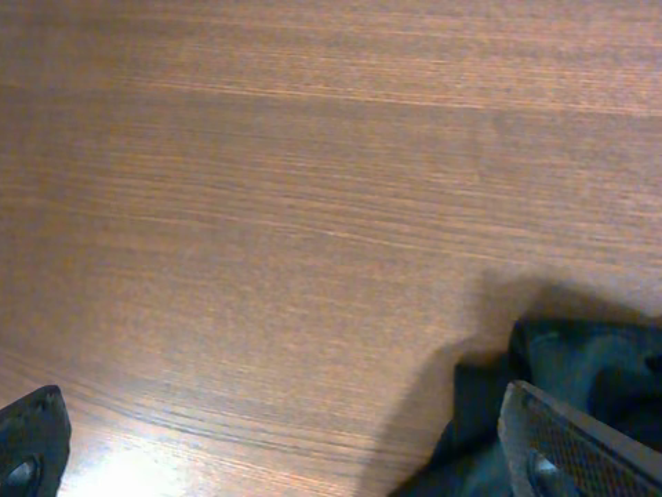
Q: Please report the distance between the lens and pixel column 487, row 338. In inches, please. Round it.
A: Maybe 13 inches.
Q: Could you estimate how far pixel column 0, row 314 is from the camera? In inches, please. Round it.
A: Close to 14 inches.
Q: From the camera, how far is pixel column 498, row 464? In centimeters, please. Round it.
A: Estimated at 30 centimeters.
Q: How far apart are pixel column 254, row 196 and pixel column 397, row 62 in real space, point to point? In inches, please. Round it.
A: That's roughly 6 inches.
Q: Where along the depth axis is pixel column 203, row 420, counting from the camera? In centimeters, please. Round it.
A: 34 centimeters from the camera.
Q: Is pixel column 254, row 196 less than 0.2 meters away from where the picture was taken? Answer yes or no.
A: no
